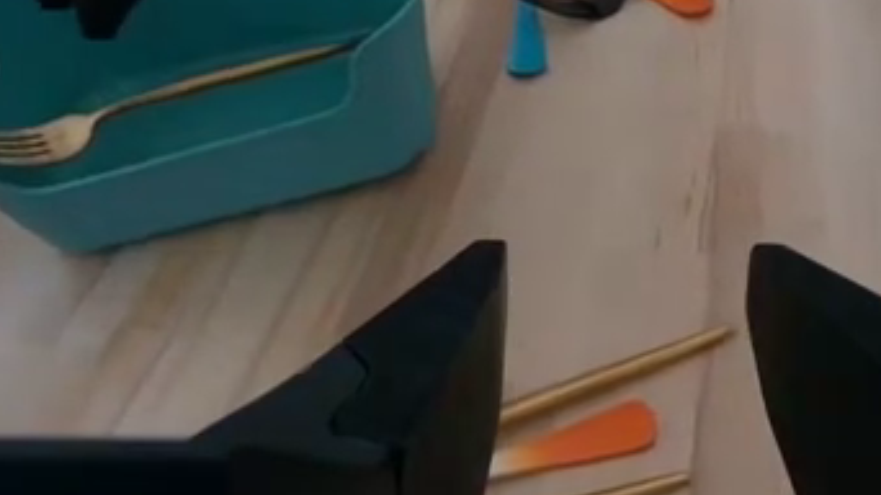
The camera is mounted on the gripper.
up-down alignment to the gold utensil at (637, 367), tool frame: down: 11.9 centimeters
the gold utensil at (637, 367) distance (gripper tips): 19.5 centimeters
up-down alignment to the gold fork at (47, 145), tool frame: down: 6.1 centimeters
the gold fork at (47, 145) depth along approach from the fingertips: 22.1 centimeters
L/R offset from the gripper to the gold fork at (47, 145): left: 22.2 centimeters
